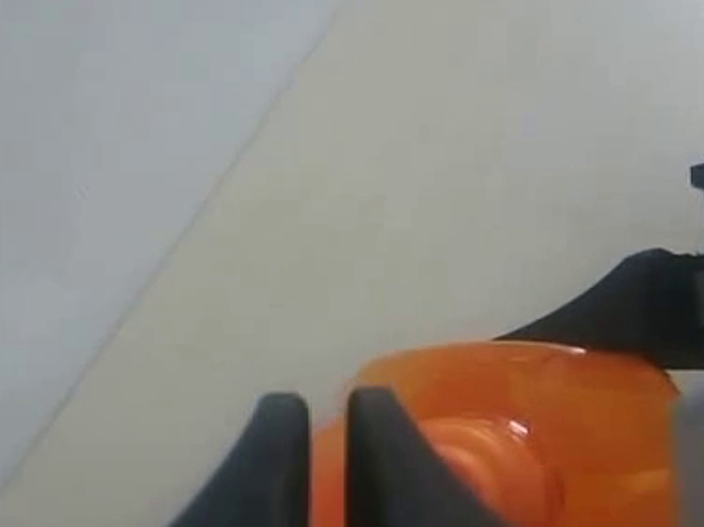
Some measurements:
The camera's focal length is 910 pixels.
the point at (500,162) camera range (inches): 21.8
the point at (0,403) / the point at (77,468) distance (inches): 2.0
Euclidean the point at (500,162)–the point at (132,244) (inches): 8.8
